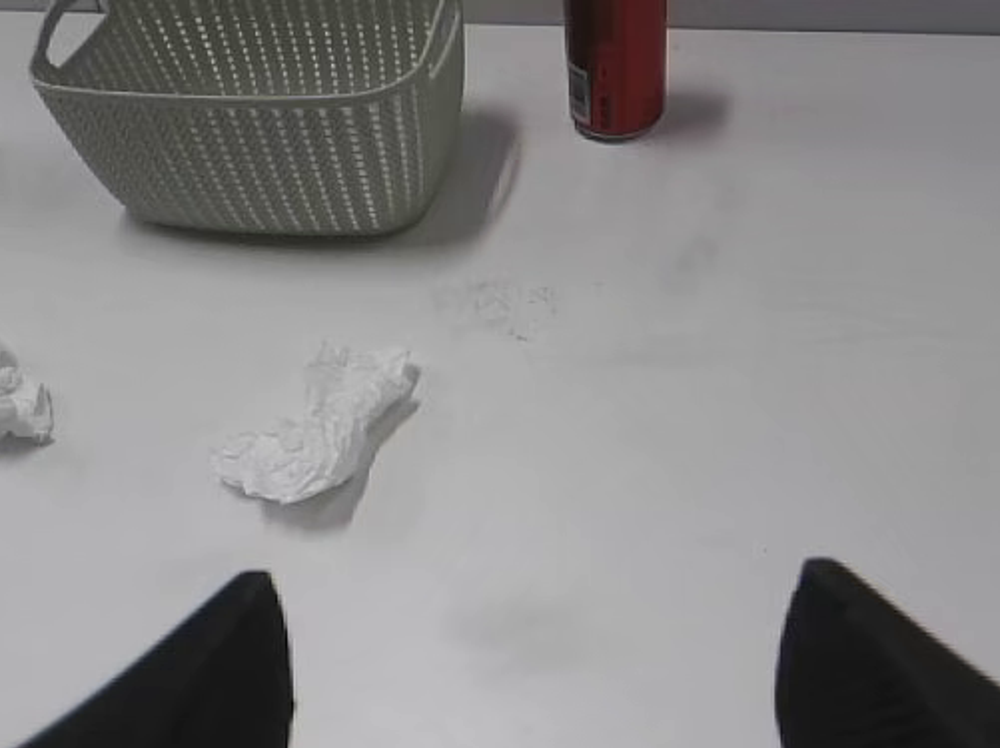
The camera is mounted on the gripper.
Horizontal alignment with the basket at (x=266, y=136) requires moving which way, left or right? Left.
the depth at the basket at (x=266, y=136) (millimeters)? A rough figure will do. About 456 mm.
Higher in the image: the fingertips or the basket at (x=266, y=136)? The basket at (x=266, y=136).
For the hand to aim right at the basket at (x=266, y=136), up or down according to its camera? Up.
